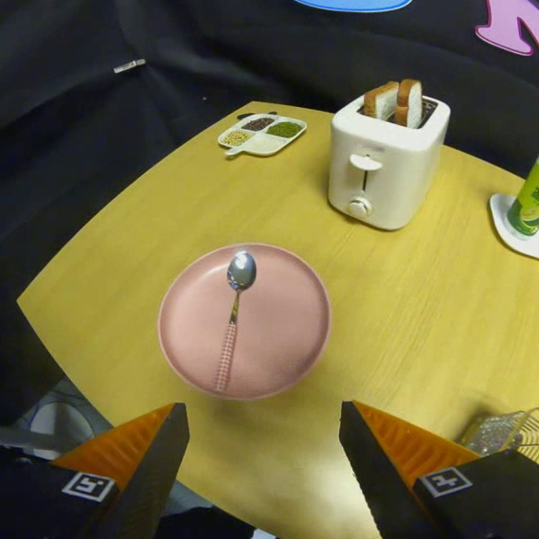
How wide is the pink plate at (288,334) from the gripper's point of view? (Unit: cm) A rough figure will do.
20 centimetres
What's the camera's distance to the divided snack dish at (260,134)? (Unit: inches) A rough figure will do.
23 inches
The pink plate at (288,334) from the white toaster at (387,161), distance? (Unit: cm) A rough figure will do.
25 centimetres
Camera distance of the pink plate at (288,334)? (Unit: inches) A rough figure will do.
14 inches
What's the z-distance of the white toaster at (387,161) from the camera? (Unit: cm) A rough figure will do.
30 centimetres
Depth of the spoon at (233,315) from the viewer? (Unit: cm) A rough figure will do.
37 centimetres
